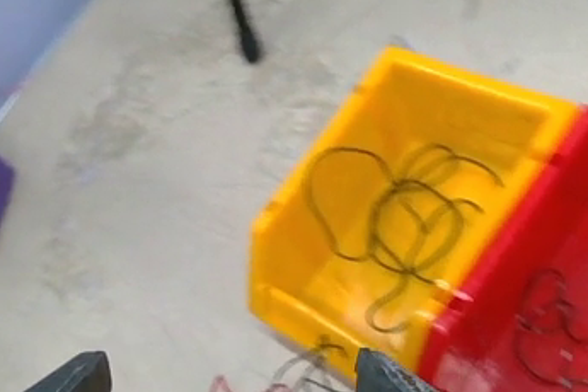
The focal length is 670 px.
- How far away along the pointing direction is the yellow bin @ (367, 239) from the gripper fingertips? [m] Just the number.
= 0.223
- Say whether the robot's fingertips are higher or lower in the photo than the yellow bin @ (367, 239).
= lower
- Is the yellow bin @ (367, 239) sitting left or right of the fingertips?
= right
